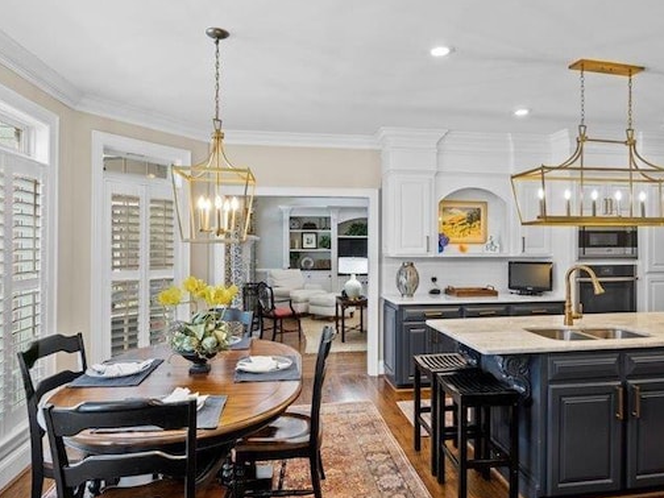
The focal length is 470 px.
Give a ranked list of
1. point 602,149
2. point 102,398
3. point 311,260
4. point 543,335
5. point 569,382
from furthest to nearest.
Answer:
point 311,260
point 602,149
point 543,335
point 569,382
point 102,398

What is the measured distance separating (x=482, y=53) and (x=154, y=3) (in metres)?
1.93

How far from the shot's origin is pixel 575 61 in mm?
2975

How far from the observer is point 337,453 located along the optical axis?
3.29 meters

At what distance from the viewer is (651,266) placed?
494 cm

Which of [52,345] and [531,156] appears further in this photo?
[531,156]

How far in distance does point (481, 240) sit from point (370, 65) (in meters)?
3.00

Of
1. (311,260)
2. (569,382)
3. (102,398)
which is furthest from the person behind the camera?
(311,260)

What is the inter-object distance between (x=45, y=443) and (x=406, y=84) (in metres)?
3.68

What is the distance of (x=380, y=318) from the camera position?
17.2 feet

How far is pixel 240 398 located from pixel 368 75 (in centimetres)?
236

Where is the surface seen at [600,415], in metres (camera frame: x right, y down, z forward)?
(1.50, 0.93, 2.57)

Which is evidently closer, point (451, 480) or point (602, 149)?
point (451, 480)

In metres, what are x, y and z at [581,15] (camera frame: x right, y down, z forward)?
(1.32, -1.24, 2.37)

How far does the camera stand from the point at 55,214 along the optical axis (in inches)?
140

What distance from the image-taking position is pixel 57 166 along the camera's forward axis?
11.7 feet

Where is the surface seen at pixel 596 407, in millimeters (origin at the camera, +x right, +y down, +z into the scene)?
(1479, 885, 2565)

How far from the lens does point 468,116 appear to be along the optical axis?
14.3ft

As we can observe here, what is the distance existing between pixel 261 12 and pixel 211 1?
254 mm

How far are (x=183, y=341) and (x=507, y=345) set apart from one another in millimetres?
1735

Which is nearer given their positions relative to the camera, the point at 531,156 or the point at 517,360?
the point at 517,360

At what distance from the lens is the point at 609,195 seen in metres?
4.94

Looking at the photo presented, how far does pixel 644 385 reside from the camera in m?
2.60
